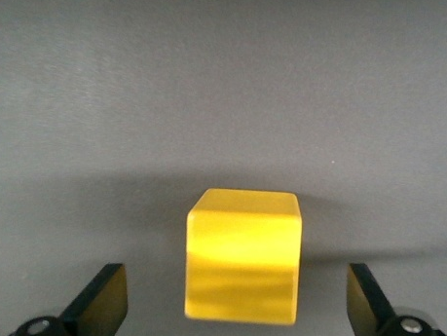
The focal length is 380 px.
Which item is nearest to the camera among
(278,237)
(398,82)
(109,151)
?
(278,237)

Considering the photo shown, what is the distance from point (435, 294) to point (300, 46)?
0.16 metres

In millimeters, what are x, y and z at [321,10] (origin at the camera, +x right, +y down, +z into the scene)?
(53, -85, 193)

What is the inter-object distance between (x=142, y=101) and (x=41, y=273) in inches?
4.68

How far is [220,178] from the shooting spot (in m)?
0.21

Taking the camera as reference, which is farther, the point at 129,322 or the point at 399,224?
the point at 129,322

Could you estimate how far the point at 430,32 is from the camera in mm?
188

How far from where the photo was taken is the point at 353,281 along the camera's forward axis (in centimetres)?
13.7

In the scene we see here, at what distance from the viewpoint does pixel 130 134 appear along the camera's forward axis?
21.6 centimetres

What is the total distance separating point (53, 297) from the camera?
23.6 cm

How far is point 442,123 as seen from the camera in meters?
0.19

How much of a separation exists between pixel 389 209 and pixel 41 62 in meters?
0.21

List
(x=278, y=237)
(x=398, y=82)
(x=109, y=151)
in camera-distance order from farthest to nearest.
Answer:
(x=109, y=151)
(x=398, y=82)
(x=278, y=237)

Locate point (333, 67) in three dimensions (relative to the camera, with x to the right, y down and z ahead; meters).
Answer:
(0.059, -0.054, 0.197)

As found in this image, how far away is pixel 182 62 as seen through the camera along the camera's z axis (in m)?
0.21

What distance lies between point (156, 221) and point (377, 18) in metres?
0.17

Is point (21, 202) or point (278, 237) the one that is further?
point (21, 202)

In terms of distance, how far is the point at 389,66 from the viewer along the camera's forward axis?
7.60 inches

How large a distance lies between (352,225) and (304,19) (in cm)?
11.6

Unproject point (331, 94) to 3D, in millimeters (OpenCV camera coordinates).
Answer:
(59, -40, 199)

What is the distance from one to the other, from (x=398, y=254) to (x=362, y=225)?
0.086 ft

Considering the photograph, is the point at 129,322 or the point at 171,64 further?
the point at 129,322

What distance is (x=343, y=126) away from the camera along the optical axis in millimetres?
201
